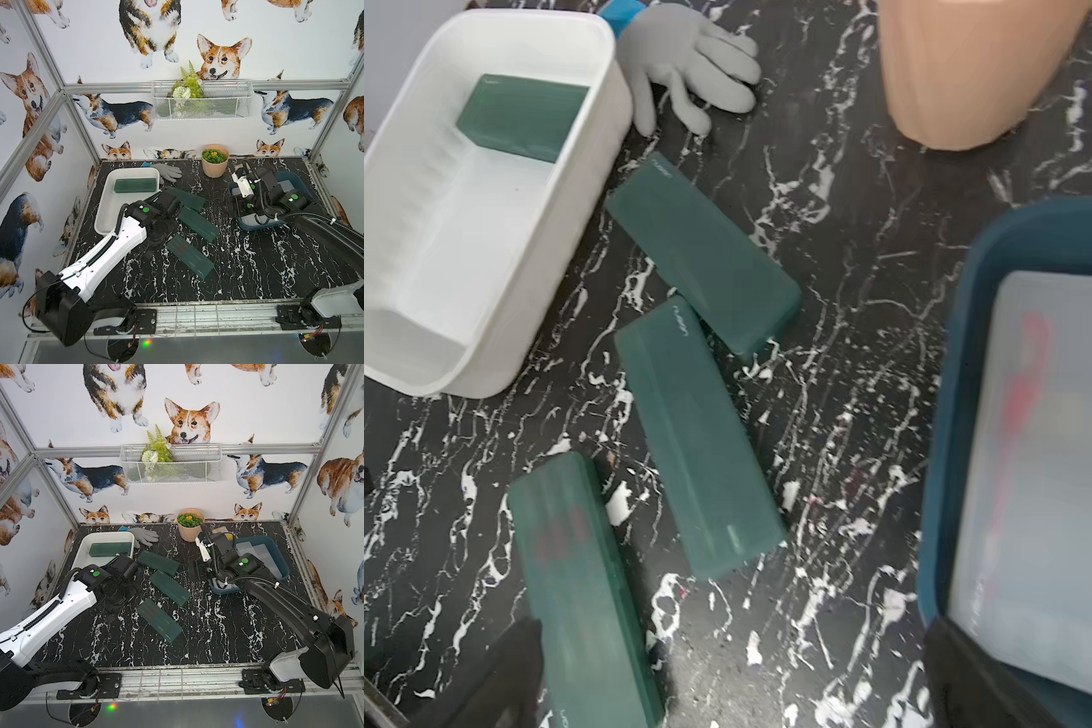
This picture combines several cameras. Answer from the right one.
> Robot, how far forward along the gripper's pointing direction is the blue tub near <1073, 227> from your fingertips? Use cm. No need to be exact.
The blue tub near <1073, 227>: 19 cm.
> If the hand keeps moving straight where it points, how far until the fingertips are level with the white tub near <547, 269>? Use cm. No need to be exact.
Around 32 cm forward.
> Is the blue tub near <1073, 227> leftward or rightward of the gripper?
Right, I think.
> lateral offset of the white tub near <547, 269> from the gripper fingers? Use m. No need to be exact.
My estimate is 0.17 m to the left.
